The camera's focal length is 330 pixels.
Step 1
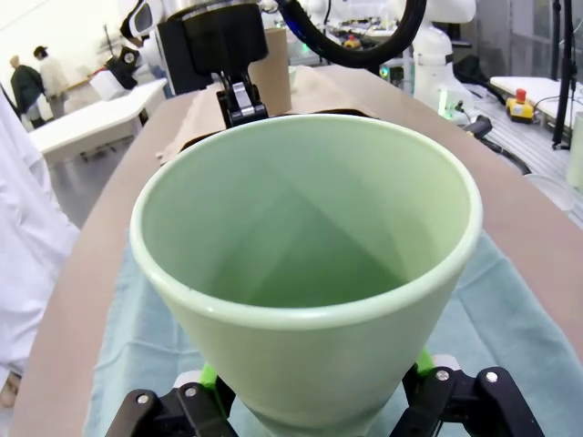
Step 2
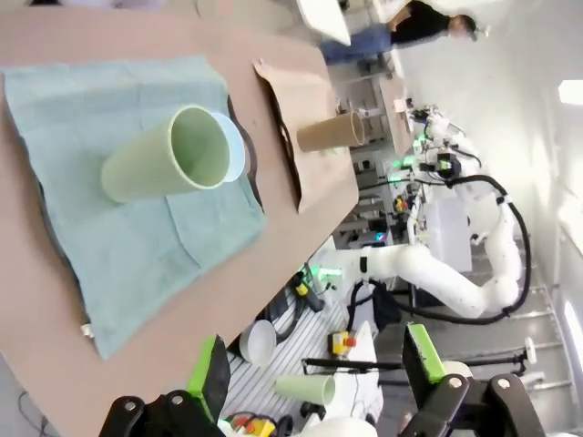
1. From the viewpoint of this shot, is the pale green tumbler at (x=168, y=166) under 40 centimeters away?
Yes.
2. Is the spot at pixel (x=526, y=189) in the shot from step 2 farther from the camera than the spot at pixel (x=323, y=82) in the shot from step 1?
Yes.
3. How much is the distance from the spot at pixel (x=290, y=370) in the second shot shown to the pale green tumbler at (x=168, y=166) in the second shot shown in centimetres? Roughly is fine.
~87 centimeters.
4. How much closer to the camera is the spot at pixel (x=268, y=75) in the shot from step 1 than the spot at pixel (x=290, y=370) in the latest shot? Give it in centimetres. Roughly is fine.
43 centimeters.
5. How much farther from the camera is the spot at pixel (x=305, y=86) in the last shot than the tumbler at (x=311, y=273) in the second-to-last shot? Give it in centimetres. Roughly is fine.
76 centimeters.
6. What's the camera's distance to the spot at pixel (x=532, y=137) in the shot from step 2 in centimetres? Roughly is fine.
~358 centimeters.
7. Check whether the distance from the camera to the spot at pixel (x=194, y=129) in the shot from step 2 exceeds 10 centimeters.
Yes.
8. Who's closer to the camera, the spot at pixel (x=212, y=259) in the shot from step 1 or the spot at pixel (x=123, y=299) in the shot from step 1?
The spot at pixel (x=212, y=259) in the shot from step 1.
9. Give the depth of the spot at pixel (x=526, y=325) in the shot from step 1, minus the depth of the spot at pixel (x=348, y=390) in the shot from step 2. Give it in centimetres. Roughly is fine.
-100 centimeters.
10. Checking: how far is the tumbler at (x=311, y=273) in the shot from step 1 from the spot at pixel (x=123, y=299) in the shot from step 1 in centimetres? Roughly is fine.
~23 centimeters.
